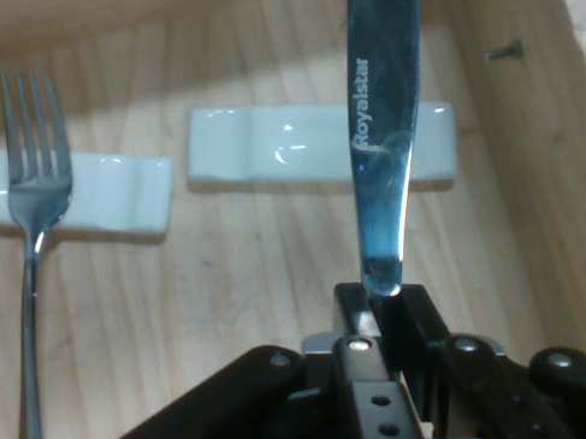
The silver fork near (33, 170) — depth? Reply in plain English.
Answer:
From where the picture was taken, the silver fork near (33, 170) is about 31.2 centimeters away.
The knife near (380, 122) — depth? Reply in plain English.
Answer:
From where the picture was taken, the knife near (380, 122) is about 17.2 centimeters away.
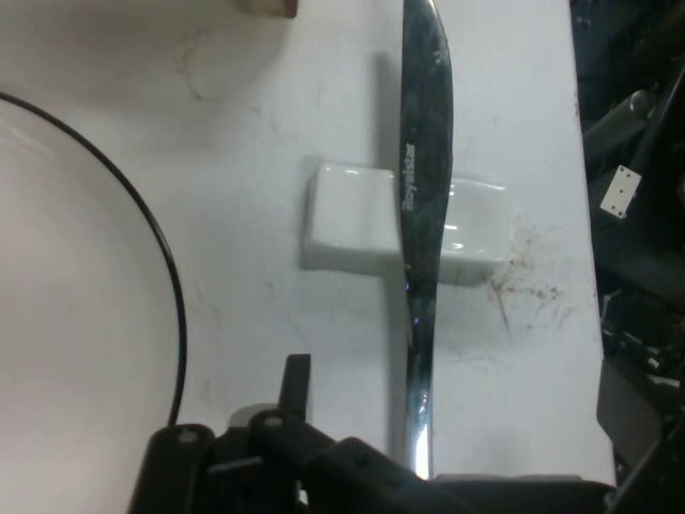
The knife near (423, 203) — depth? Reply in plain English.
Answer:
From where the picture was taken, the knife near (423, 203) is about 22.4 centimeters away.
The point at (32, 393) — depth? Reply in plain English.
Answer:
From where the picture was taken, the point at (32, 393) is about 22.0 centimeters away.
